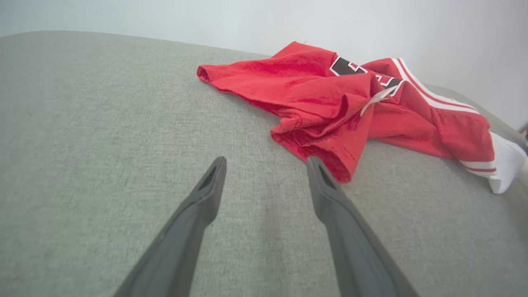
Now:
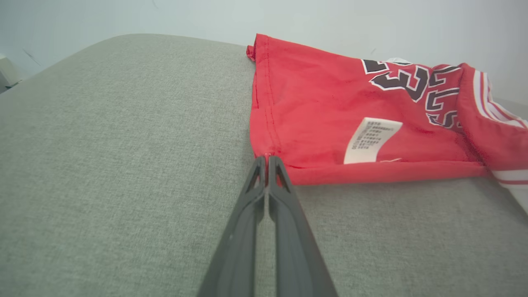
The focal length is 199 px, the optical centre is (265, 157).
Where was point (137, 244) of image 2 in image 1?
out of view
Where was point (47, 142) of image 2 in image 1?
out of view
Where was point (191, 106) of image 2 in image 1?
[71, 105]
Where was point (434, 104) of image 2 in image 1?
hidden
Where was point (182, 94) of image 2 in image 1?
[63, 93]
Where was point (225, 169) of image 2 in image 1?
[94, 170]
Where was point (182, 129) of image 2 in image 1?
[53, 131]
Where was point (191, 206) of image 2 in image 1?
[48, 213]
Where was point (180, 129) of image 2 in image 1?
[51, 131]
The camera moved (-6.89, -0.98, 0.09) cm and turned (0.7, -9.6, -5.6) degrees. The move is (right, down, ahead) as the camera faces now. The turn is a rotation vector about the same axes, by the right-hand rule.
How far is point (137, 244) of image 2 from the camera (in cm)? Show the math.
Same point in image 1: out of view, so can't triangulate
Estimated depth ≈ 12.1 cm
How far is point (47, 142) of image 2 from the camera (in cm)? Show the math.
Same point in image 1: out of view, so can't triangulate
Estimated depth ≈ 15.5 cm
